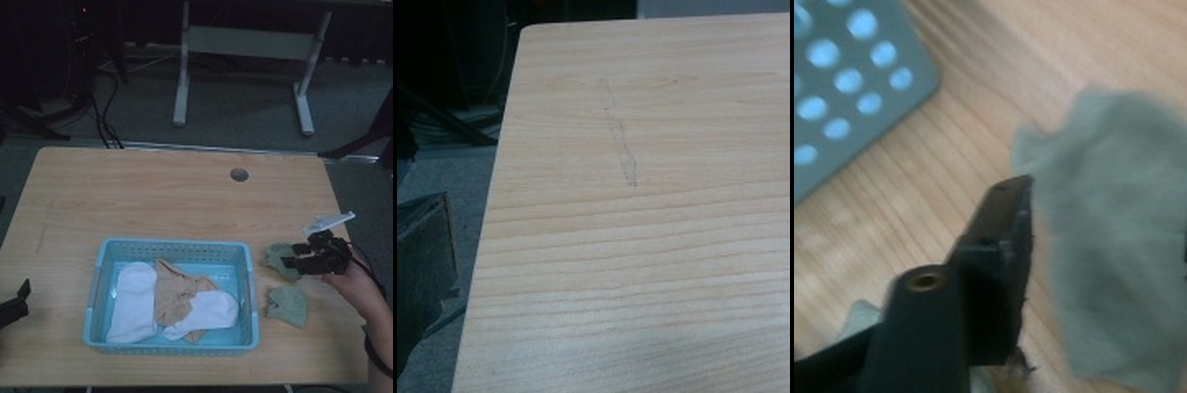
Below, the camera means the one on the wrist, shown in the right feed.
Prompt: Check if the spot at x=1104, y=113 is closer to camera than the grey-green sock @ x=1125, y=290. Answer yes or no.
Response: No.

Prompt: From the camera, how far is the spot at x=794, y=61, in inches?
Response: Roughly 5.3 in.

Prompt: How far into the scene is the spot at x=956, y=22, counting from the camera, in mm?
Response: Maybe 204 mm.

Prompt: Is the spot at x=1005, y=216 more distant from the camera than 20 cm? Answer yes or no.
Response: No.

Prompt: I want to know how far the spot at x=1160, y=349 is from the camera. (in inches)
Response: I'd say 5.4 in.

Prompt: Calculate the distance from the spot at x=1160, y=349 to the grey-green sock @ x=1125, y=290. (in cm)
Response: I'd say 2.3 cm.

